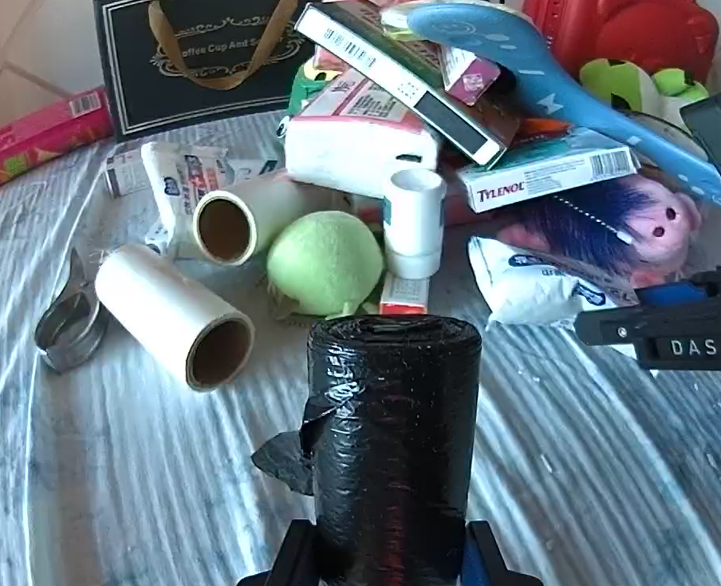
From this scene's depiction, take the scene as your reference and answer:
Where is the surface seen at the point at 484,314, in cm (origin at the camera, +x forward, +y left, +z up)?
(30.3, -7.7, -1.2)

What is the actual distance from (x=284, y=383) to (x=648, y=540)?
0.679 feet

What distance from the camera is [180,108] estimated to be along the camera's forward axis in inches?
20.22

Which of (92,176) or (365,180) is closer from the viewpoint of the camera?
(365,180)

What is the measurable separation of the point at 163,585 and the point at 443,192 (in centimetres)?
24.0

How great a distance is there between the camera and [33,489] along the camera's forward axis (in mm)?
199

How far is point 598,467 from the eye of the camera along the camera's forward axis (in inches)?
8.70

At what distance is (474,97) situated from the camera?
26.3cm

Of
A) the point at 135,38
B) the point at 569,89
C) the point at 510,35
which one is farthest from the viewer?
the point at 135,38

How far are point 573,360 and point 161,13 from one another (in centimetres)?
49.8

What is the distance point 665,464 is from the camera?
222 millimetres

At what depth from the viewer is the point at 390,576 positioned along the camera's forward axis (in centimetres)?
9.1

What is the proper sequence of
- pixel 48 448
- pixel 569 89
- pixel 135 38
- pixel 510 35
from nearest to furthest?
pixel 510 35, pixel 48 448, pixel 569 89, pixel 135 38

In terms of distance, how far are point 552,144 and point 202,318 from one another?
23.3 cm

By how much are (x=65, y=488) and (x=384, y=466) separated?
0.661ft

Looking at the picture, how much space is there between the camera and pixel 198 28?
0.459 metres

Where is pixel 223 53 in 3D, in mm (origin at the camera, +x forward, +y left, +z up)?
(489, 151, 273)

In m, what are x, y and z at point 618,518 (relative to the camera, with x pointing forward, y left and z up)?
(0.199, -0.128, -0.105)

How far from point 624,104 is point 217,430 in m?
0.557

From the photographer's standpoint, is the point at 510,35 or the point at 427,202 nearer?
the point at 510,35

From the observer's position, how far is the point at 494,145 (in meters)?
0.265

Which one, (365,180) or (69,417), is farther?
(365,180)

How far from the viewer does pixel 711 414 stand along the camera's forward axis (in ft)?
0.817
